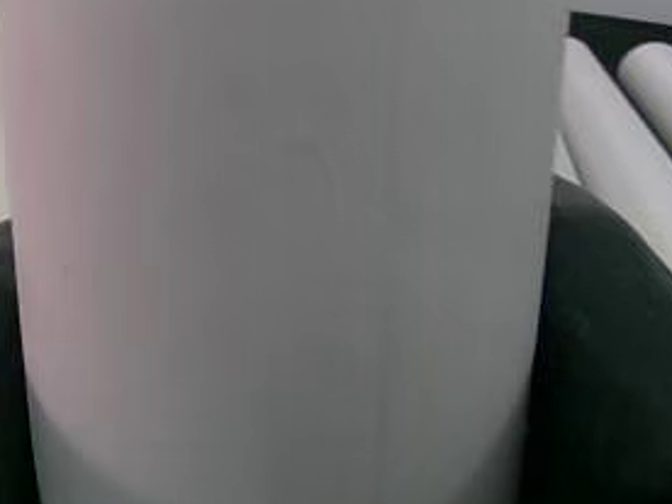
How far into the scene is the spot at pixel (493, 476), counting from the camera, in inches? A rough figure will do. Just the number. 3
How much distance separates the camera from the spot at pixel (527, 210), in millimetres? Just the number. 65
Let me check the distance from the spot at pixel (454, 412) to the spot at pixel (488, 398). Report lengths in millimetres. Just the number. 3
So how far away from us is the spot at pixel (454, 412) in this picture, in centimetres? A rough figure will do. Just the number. 7
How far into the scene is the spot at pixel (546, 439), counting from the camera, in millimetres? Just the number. 70
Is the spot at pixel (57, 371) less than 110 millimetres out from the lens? yes
